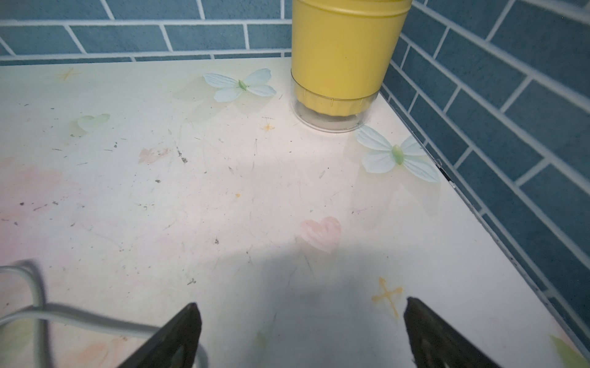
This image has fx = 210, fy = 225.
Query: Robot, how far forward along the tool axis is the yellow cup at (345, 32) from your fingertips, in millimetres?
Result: 152
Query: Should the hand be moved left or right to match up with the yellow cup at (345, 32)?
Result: right
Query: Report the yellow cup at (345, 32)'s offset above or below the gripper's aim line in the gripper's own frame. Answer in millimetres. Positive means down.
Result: -122
